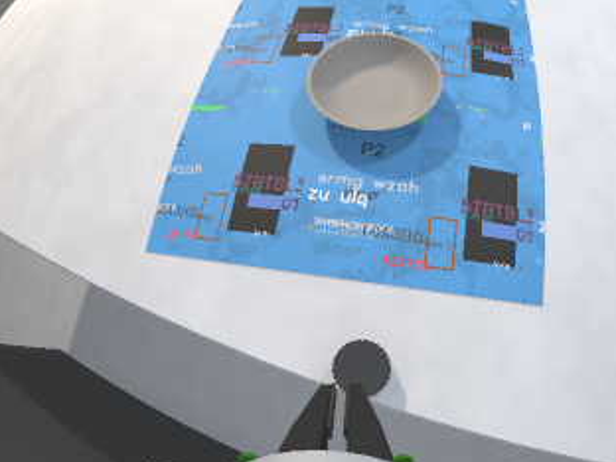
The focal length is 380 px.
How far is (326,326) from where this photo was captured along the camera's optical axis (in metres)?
0.231

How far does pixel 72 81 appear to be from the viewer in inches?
14.47

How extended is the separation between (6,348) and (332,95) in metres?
0.987

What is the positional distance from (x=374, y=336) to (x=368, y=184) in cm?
10.1

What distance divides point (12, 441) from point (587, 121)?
0.805 meters

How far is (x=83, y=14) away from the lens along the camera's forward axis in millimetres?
420

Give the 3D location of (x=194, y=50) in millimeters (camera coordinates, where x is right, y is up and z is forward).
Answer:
(-113, 175, 335)

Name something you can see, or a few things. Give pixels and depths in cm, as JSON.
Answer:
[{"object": "cap", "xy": [362, 366], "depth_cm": 20.4}, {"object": "bowl", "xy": [374, 81], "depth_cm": 27.8}]

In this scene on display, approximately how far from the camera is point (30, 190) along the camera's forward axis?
32.7 centimetres

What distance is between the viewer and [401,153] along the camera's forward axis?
259 millimetres

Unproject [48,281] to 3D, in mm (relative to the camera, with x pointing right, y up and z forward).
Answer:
(-846, -129, 1045)

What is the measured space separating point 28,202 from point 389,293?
1.172 feet

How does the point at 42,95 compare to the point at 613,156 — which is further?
the point at 42,95

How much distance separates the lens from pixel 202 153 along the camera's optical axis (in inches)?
11.41

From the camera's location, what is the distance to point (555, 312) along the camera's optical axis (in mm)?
206

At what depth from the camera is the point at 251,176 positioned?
27.4 cm
